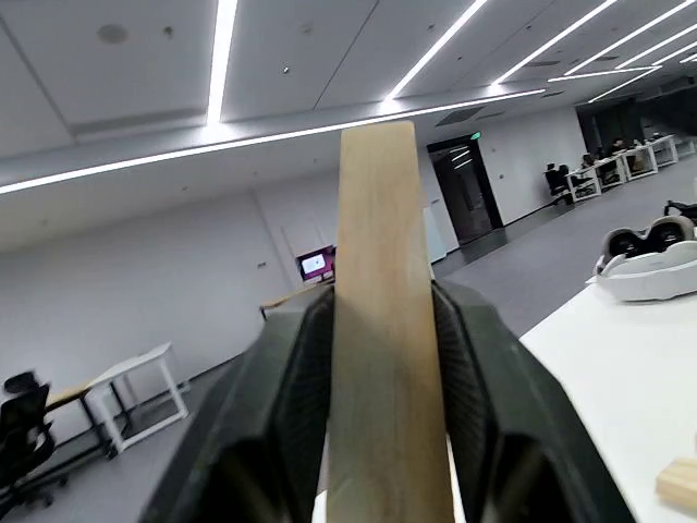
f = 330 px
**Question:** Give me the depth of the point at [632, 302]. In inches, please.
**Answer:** 23.9 in

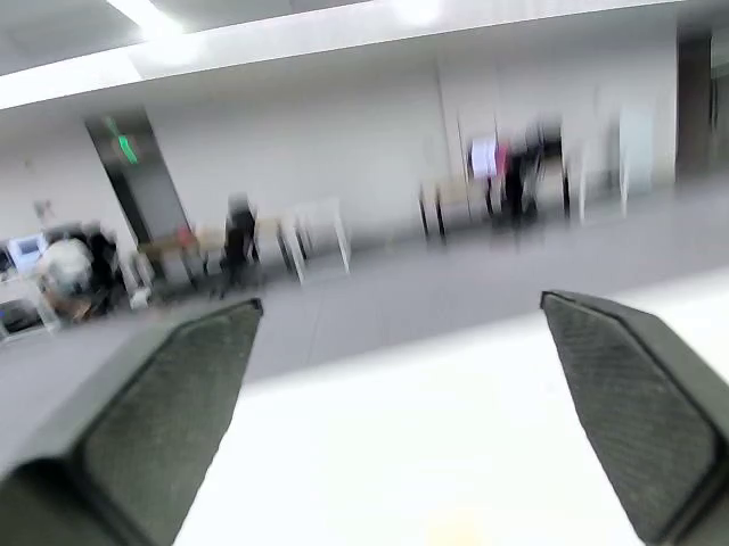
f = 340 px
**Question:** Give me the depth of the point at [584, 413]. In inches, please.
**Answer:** 3.2 in

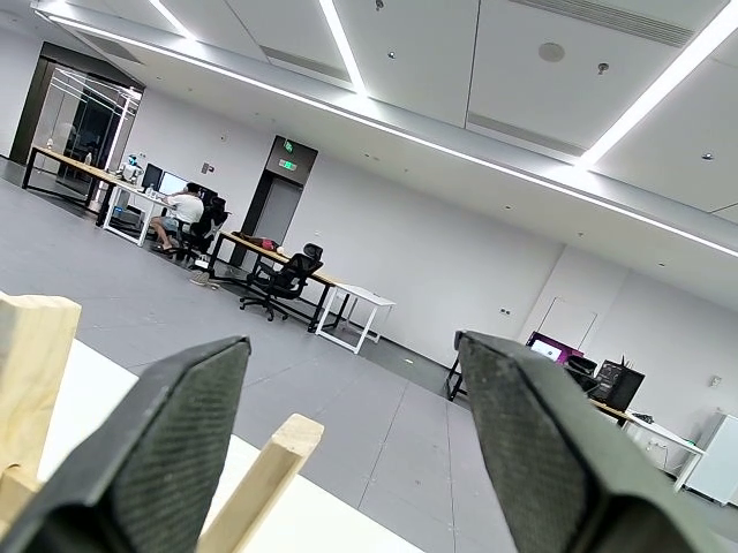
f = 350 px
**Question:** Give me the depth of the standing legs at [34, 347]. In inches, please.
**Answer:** 8.1 in

